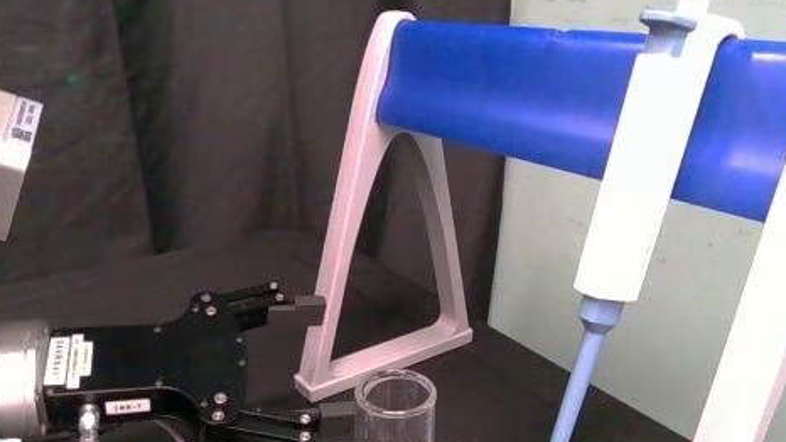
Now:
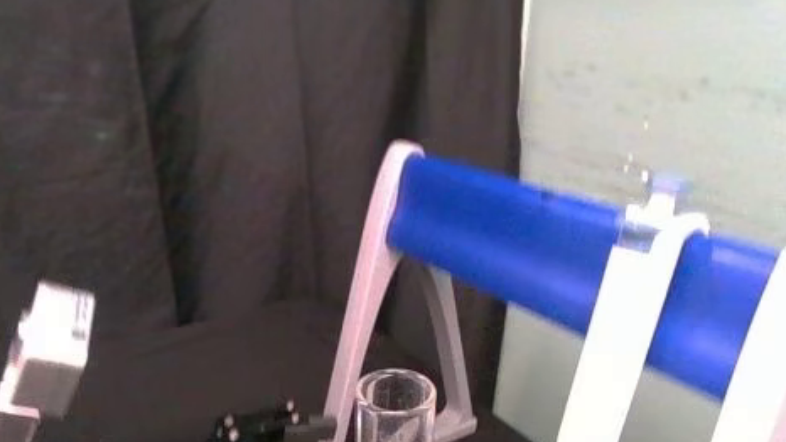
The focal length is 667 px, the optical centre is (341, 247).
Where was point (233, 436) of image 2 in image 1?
[211, 311]
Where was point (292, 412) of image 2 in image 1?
[276, 291]
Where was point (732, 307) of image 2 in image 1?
[775, 116]
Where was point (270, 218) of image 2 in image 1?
[251, 141]
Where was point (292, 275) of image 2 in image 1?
[275, 204]
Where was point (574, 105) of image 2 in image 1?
[568, 20]
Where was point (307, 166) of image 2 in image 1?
[289, 84]
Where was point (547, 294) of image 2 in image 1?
[557, 141]
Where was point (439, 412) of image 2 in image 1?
[432, 325]
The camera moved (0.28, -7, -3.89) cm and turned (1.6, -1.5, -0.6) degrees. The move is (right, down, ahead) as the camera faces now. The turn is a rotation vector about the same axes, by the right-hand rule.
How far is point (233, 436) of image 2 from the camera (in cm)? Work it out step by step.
Same point in image 1: (211, 311)
Lens distortion: small
With the camera's turn undone = (211, 311) rotated by (-1.6, 1.5, 0.6) degrees = (228, 328)
Parallax in y = 328 - 436 = -108 px
Pixels from centre = 328 - 247 = 81 px
Depth = (focal length * move down - pixels from centre * move ahead) / parallax = (667 * (-7) - 81 * (-3.89)) / (-108) = (-4669 - (-315.09)) / (-108) = -4353.91 / (-108) = 40.3 cm
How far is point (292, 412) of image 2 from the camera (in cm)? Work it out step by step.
Same point in image 1: (276, 291)
Lens distortion: small
With the camera's turn undone = (276, 291) rotated by (-1.6, 1.5, 0.6) degrees = (293, 309)
Parallax in y = 309 - 412 = -103 px
Pixels from centre = 309 - 247 = 62 px
Depth = (focal length * move down - pixels from centre * move ahead) / parallax = (667 * (-7) - 62 * (-3.89)) / (-103) = (-4669 - (-241.18)) / (-103) = -4427.82 / (-103) = 43.0 cm
